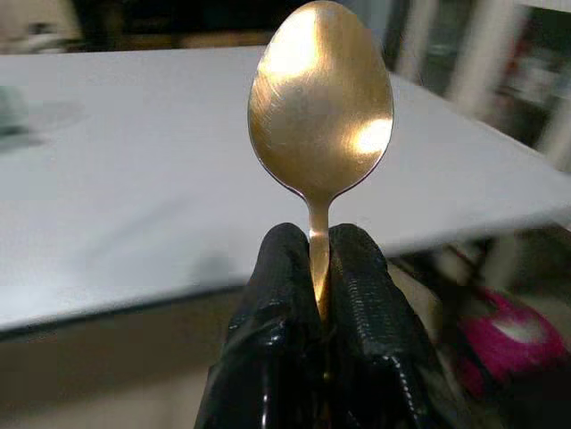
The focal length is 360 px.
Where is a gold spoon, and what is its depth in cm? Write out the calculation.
Position in the image: (319, 117)
Opposite edges: (249, 133), (368, 175)
Apparent size = √((368 - 249)² + (175 - 133)²) = 126 px
Physical size ≈ 4.0 cm
Distance from the camera = focal length × physical size / apparent size = 360 × 4.0 / 126 = 11.4 cm
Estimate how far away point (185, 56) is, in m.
0.857
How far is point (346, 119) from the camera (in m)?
0.111
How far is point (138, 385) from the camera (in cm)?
84.7
